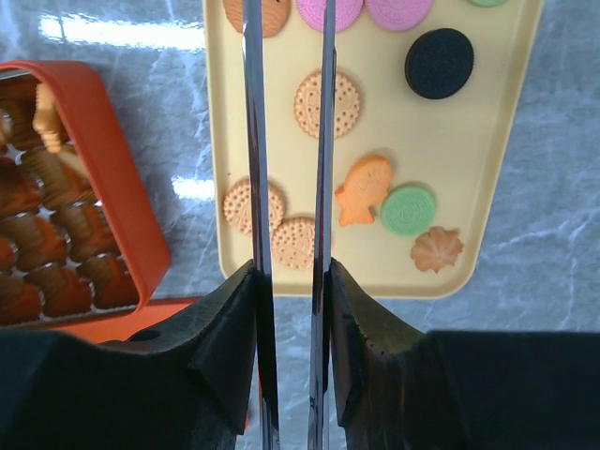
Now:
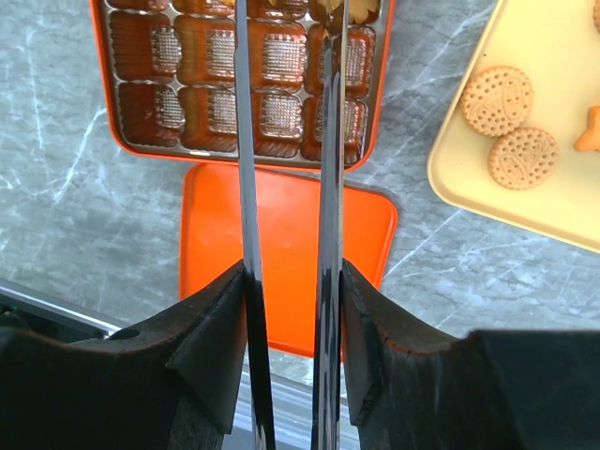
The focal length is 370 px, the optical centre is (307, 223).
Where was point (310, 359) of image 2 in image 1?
hidden
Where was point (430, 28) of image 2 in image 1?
[177, 164]
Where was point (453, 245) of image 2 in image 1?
[283, 319]
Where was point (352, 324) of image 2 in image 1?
on the gripper
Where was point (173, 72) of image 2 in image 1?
out of view
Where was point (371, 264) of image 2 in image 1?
hidden
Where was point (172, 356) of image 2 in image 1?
on the gripper
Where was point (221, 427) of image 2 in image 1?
on the gripper
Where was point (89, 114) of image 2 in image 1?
out of view
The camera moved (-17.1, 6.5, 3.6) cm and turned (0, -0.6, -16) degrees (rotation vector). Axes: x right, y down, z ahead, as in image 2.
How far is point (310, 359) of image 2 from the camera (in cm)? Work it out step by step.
In image 1: hidden, so can't triangulate
Depth ≈ 39.2 cm
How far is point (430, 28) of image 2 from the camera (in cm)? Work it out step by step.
In image 1: (177, 164)
Lens distortion: small
Without the rotation = (177, 164) rotated by (0, 0.6, 16) degrees = (202, 131)
Parallax in x = 202 - 430 = -228 px
Pixels from centre = 202 - 307 = -105 px
Depth = (focal length × move right - pixels from centre × move ahead) / parallax = (370 × (-17.1) - (-105) × 3.6) / (-228) = (-6327 - (-378)) / (-228) = -5949 / (-228) = 26.1 cm
